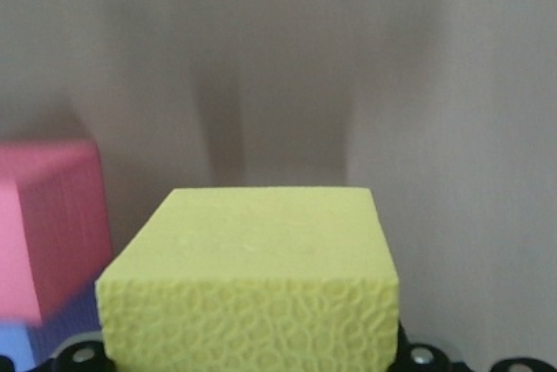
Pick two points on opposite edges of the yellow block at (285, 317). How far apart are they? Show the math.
Real span ≈ 5.9 cm
Opposite edges: (100, 317), (397, 317)
Span in the image = 397 - 100 = 297 px
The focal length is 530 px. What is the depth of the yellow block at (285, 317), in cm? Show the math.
Depth = focal length · real span / span in the image = 530 · 5.9 / 297 = 10.5 cm
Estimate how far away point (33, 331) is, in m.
0.221
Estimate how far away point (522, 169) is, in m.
0.228
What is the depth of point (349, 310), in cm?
10.3
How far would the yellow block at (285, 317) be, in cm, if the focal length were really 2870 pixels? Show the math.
Depth = focal length · real span / span in the image = 2870 · 5.9 / 297 = 57.0 cm
